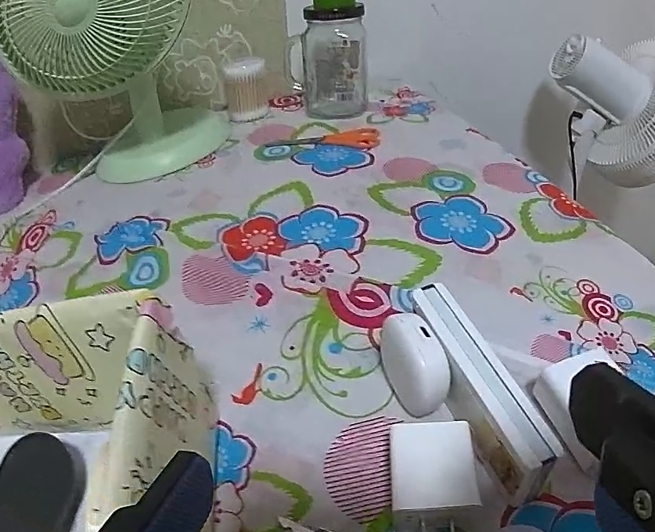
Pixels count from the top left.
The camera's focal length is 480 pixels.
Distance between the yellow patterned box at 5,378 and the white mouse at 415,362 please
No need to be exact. about 22 cm
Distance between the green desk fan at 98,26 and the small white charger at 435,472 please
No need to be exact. about 44 cm
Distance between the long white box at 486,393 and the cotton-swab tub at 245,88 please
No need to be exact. about 51 cm
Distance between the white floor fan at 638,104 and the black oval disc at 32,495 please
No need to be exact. about 86 cm
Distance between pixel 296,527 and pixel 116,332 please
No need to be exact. about 12 cm
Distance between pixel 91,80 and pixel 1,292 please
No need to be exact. about 21 cm
